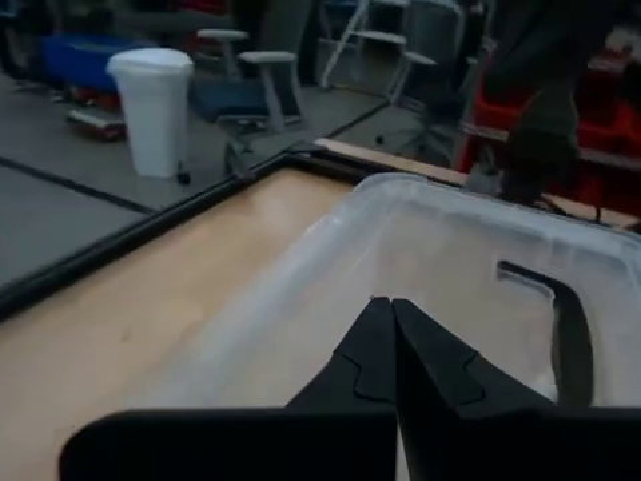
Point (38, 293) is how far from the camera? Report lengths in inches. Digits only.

15.1

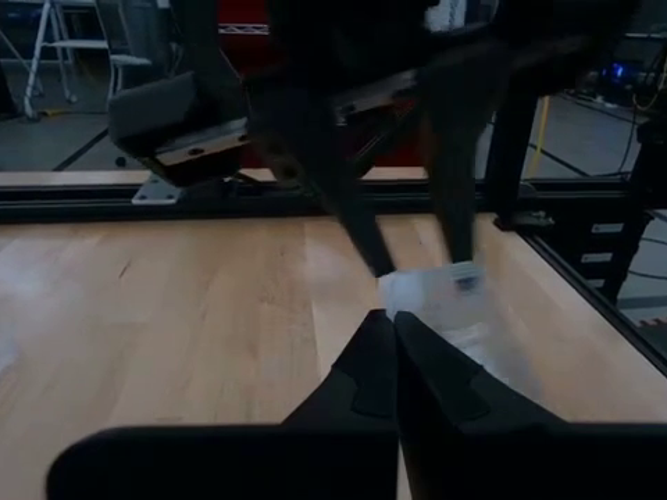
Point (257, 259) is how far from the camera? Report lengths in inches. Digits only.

17.8

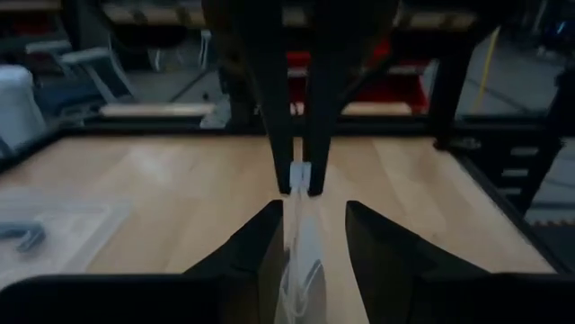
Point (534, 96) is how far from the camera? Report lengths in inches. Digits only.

115.1

